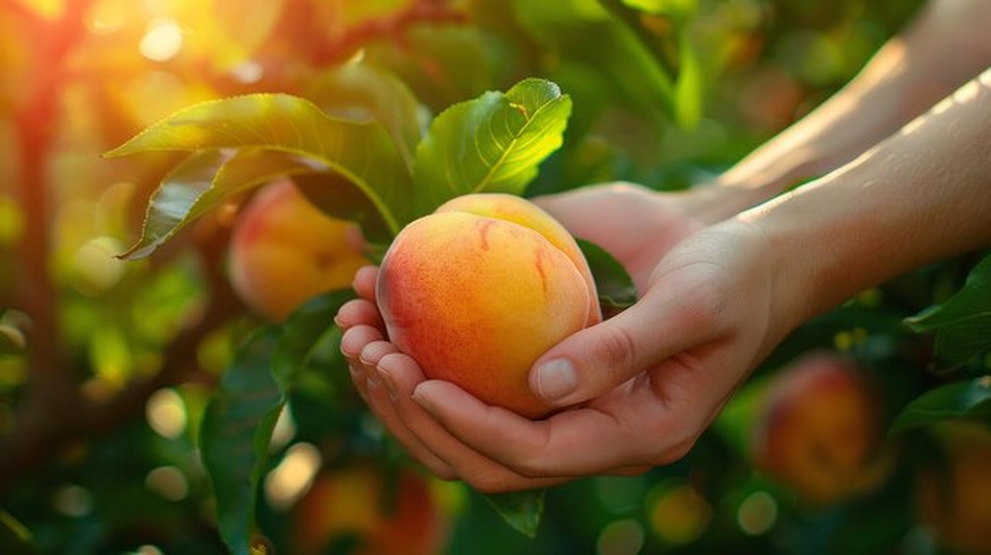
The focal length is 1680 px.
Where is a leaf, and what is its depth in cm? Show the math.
Location: (293, 139)
Opposite edges: (110, 152), (404, 168)
Span in the image = √((404 − 110)² + (168 − 152)²) = 294 px
True span ≈ 10.6 cm
Distance = focal length × true span / span in the image = 1680 × 10.6 / 294 = 60.6 cm
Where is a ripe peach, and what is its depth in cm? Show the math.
Location: (485, 294)
Opposite edges: (382, 266), (597, 321)
Span in the image = √((597 − 382)² + (321 − 266)²) = 222 px
True span ≈ 7.6 cm
Distance = focal length × true span / span in the image = 1680 × 7.6 / 222 = 57.5 cm
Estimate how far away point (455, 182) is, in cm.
62.9
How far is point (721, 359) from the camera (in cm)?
59.3
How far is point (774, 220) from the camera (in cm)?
61.9
